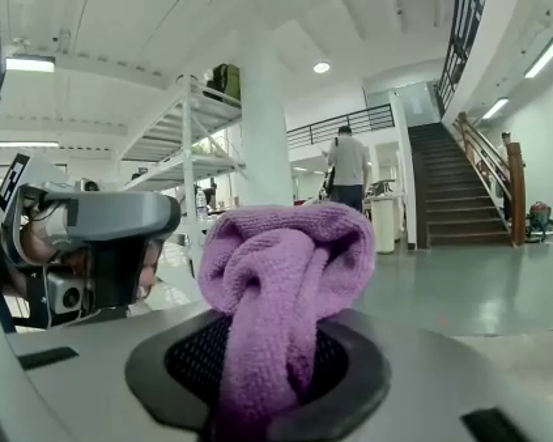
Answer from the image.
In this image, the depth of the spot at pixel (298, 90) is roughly 6.988 meters.
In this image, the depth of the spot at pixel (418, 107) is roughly 5.839 meters.
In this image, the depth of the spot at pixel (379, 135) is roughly 5.796 meters.
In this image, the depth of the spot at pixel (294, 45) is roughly 4.789 meters.
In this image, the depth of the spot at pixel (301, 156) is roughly 7.547 meters.
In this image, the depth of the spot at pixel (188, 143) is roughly 1.040 meters.
